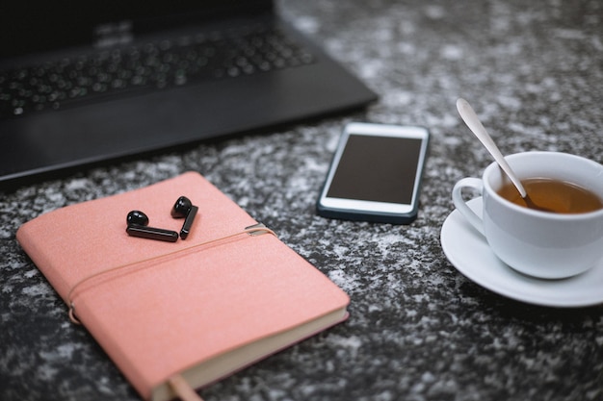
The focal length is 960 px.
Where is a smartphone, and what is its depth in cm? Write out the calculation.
Location: (376, 174)
Edges: (330, 217), (423, 127)
Size in the image = √((423 - 330)² + (217 - 127)²) = 129 px
Physical size ≈ 9.9 cm
Distance = focal length · physical size / size in the image = 960 · 9.9 / 129 = 73.7 cm
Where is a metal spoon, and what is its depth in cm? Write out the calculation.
Location: (492, 149)
Edges: (458, 99), (543, 211)
Size in the image = √((543 - 458)² + (211 - 99)²) = 141 px
Physical size ≈ 9.5 cm
Distance = focal length · physical size / size in the image = 960 · 9.5 / 141 = 64.7 cm
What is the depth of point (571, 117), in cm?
84.4
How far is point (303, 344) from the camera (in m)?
0.60
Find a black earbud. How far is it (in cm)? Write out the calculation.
Location: (146, 231)
Edges: (126, 219), (177, 239)
Size in the image = √((177 - 126)² + (239 - 219)²) = 55 px
Physical size ≈ 3.7 cm
Distance = focal length · physical size / size in the image = 960 · 3.7 / 55 = 64.6 cm
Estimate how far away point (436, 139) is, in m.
0.81
